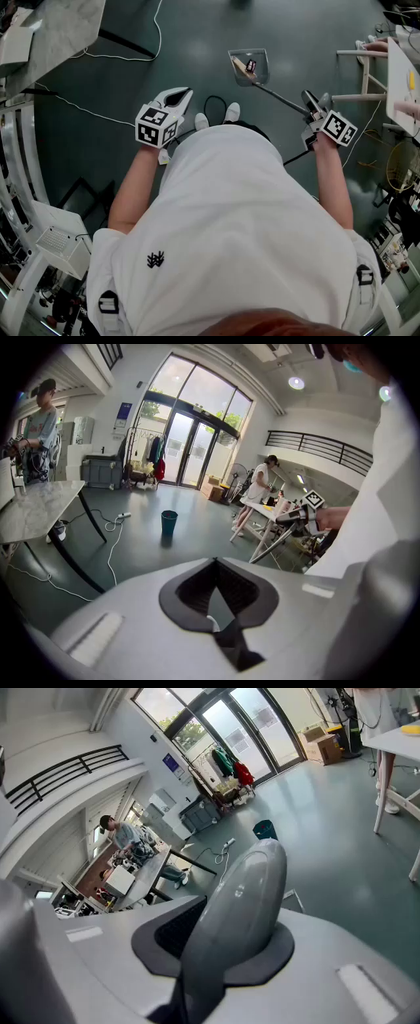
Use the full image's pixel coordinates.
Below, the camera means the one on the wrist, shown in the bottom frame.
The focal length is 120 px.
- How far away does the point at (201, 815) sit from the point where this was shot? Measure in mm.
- 3036 millimetres
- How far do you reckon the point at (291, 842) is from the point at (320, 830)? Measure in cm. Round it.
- 32 centimetres
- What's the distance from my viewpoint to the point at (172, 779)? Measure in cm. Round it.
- 290 centimetres
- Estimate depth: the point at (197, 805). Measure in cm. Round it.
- 287 centimetres
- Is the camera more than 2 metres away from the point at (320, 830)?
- no
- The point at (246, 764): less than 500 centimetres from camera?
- yes
